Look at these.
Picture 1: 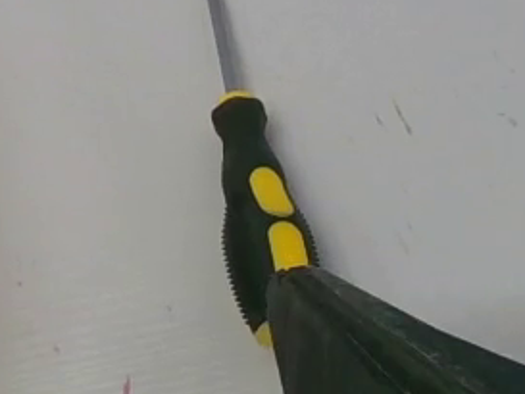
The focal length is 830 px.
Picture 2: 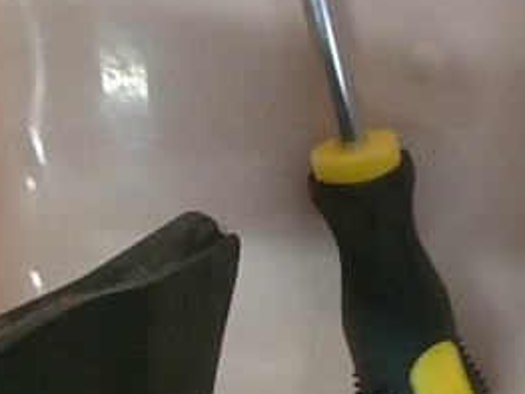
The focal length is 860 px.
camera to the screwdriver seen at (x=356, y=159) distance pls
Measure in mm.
The distance from the camera to the screwdriver seen at (x=356, y=159) is 161 millimeters.
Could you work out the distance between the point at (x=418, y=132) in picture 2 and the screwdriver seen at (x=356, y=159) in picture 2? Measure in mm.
As the crow flies, the point at (x=418, y=132) in picture 2 to the screwdriver seen at (x=356, y=159) in picture 2 is 16 millimeters.
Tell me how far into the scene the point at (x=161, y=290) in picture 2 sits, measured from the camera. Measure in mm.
The image puts the point at (x=161, y=290) in picture 2 at a depth of 114 millimeters.
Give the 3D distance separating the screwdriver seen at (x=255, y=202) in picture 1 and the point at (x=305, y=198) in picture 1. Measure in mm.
Taking depth into account, the screwdriver seen at (x=255, y=202) in picture 1 and the point at (x=305, y=198) in picture 1 are 30 millimeters apart.
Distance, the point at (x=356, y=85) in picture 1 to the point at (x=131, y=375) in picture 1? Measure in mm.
The actual distance between the point at (x=356, y=85) in picture 1 and the point at (x=131, y=375) in picture 1 is close to 141 millimeters.
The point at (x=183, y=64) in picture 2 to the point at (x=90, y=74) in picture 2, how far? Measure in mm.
The 3D distance between the point at (x=183, y=64) in picture 2 and the point at (x=90, y=74) in picture 2 comes to 17 millimeters.
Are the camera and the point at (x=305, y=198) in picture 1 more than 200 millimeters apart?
Yes
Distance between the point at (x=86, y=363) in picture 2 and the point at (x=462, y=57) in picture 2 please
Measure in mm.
The real-world distance between the point at (x=86, y=363) in picture 2 and the point at (x=462, y=57) in picture 2 is approximately 97 millimeters.
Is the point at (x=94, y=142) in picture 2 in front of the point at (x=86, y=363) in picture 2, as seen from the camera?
No
